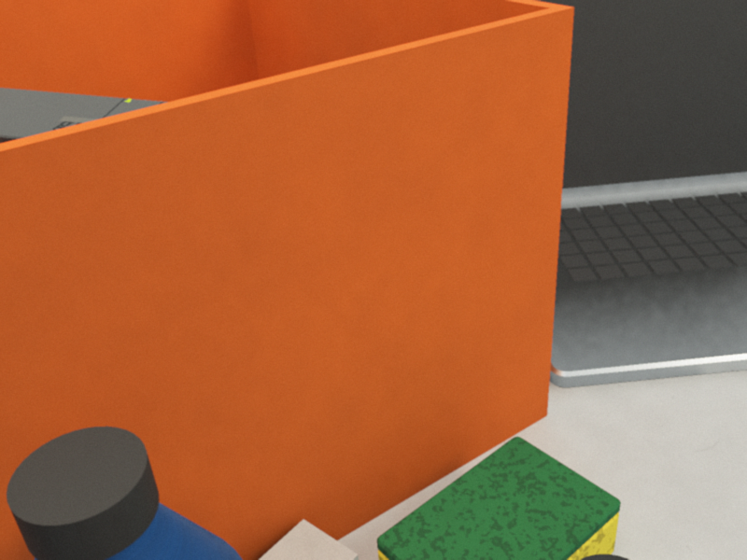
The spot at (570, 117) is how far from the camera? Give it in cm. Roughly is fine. Approx. 61 centimeters.
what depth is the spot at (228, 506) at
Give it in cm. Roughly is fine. Approx. 31 centimeters.
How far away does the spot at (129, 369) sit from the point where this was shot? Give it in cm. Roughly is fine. Approx. 26 centimeters.
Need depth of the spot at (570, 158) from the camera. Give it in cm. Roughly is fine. Approx. 62 centimeters.
